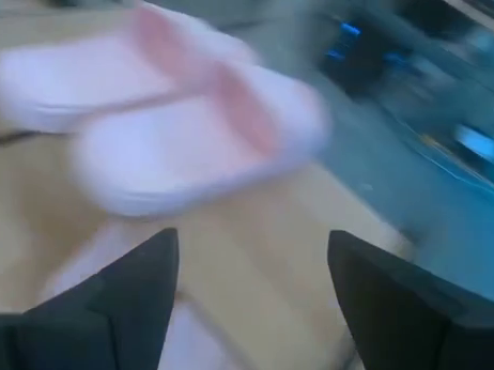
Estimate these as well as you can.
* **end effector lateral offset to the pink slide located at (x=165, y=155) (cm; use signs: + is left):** +5.4
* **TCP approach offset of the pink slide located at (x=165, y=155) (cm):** 15.0
